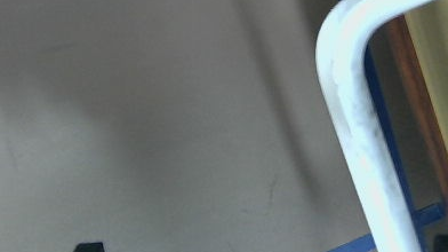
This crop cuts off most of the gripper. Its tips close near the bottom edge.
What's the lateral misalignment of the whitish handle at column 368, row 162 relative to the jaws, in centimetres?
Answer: Right: 2.1 cm
